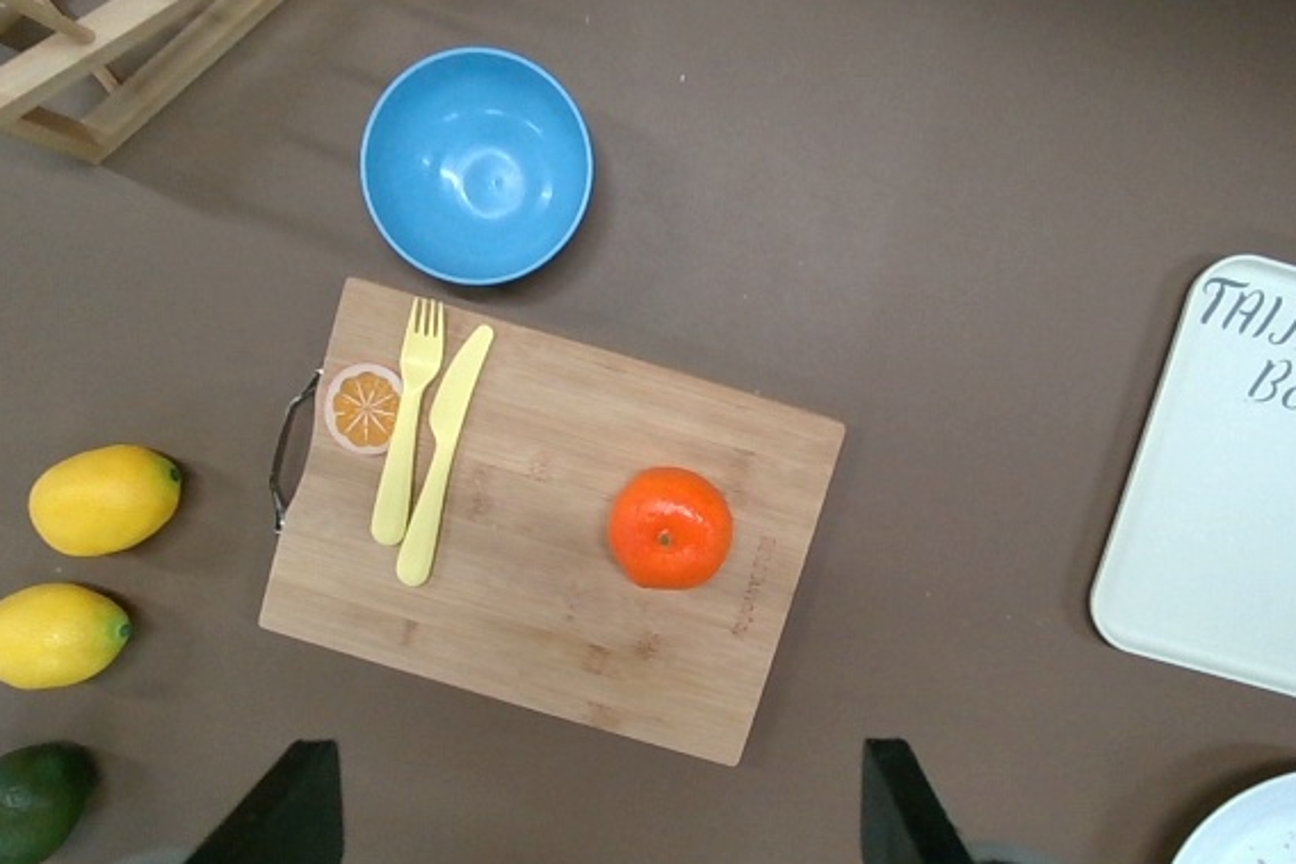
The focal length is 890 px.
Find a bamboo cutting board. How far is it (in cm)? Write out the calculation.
Pixel: (587, 623)
Edge pixels: (309, 452), (792, 598)
Size in pixels = √((792 − 309)² + (598 − 452)²) = 505 px
Actual size ≈ 32.3 cm
Depth = focal length × actual size ÷ size in pixels = 890 × 32.3 ÷ 505 = 56.9 cm
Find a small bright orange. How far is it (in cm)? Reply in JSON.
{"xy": [669, 525], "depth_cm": 50.8}
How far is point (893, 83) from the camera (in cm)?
55.5
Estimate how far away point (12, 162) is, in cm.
56.3
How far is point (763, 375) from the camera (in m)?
0.571
